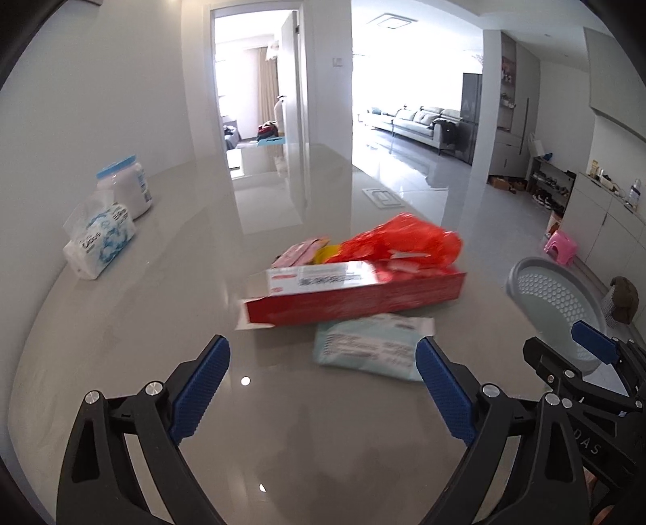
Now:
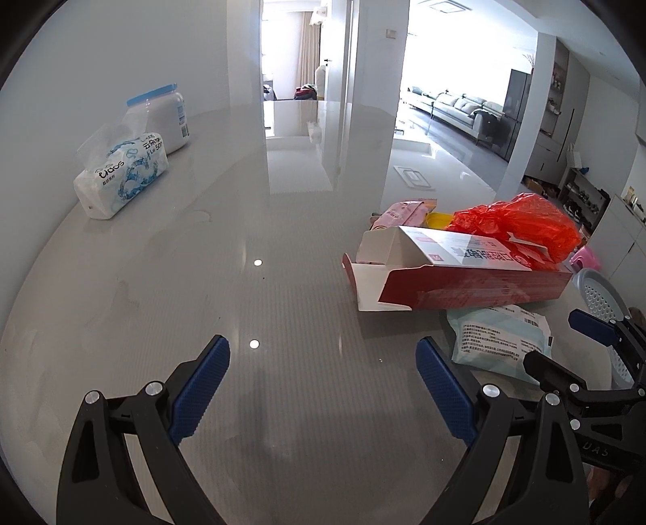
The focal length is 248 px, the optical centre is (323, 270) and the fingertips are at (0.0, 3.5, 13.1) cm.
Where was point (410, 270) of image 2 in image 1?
[257, 301]
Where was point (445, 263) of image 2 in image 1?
[282, 292]
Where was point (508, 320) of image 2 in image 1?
[373, 327]
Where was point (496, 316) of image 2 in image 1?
[360, 325]
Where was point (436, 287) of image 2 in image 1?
[281, 309]
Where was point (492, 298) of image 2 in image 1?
[354, 310]
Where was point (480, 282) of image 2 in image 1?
[323, 301]
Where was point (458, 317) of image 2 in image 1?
[326, 328]
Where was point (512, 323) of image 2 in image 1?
[377, 329]
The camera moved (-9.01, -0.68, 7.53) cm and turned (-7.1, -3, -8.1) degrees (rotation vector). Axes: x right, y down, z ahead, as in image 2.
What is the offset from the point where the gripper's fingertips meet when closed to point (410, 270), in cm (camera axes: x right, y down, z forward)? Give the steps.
Same point in image 1: (257, 301)
Lens distortion: small
Corrected for the turn = (257, 301) rotated by (7.1, 3, 8.1) degrees = (270, 262)
Parallax in x = 270 − 410 = -140 px
Pixels from centre = 270 − 323 = -53 px
Depth = (focal length × move right − pixels from centre × move ahead) ÷ parallax = (248 × (-9.01) − (-53) × 7.53) ÷ (-140) = (-2234.48 − (-399.09)) ÷ (-140) = -1835.39 ÷ (-140) = 13.1 cm
Right of the camera ≈ 4.8 cm
Down from the camera ≈ 0.0 cm
From the fingertips = (right, down, depth) − fingertips = (4.8, 0.0, 13.1) − (0.0, 3.5, 13.1) = (4.8, -3.5, 0.0) cm
Would closing now pinch that exact spot? no
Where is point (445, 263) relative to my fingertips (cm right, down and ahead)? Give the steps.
Same point in image 1: (282, 292)
Lens distortion: too large to triangulate
Estimated depth ≈ 12.7 cm
Right of the camera ≈ 6.8 cm
Down from the camera ≈ -0.4 cm
From the fingertips = (right, down, depth) − fingertips = (6.8, -0.4, 12.7) − (0.0, 3.5, 13.1) = (6.8, -3.9, -0.4) cm
Would closing now pinch that exact spot? no
